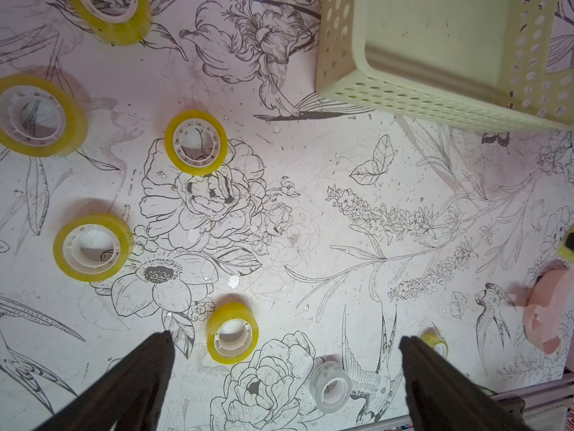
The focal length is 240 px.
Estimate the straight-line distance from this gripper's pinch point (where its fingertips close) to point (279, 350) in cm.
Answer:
18.8

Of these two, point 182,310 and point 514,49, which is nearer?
point 182,310

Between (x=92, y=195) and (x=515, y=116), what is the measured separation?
378 mm

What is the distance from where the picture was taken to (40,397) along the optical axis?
0.195 m

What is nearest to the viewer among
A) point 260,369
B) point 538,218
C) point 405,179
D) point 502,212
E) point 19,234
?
point 19,234

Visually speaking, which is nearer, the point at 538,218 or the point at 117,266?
the point at 117,266

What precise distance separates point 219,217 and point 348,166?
0.469 feet

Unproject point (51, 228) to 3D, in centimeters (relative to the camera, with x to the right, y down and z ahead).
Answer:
(-17.7, 0.9, 18.4)

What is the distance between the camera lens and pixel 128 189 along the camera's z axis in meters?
0.197

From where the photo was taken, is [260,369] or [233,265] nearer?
[233,265]

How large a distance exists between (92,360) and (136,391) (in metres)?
0.190

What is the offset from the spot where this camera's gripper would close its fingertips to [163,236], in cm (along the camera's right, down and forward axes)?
(-10.8, -3.2, 11.4)

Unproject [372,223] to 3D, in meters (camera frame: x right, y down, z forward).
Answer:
(0.099, 0.008, 0.278)

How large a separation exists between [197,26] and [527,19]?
0.386m

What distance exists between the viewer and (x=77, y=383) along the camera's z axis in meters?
0.203

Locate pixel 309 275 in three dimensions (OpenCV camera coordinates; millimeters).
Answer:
(25, 61, 262)

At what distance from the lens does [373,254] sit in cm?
28.6

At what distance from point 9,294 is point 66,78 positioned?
0.507 feet

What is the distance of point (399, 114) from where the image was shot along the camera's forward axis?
26.8 cm

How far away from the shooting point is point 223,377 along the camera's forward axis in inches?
9.69

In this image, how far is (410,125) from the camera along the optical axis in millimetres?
278

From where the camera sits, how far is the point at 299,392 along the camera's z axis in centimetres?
27.9

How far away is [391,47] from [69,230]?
0.335 m

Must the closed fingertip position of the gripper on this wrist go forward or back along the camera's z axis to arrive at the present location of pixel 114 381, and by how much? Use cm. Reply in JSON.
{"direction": "back", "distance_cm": 2.8}

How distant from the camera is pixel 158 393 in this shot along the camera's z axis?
8.4 centimetres

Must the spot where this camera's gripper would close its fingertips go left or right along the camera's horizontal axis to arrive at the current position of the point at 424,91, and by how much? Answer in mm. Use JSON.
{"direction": "right", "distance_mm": 104}

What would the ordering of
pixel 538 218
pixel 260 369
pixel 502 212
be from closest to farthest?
pixel 260 369 → pixel 502 212 → pixel 538 218
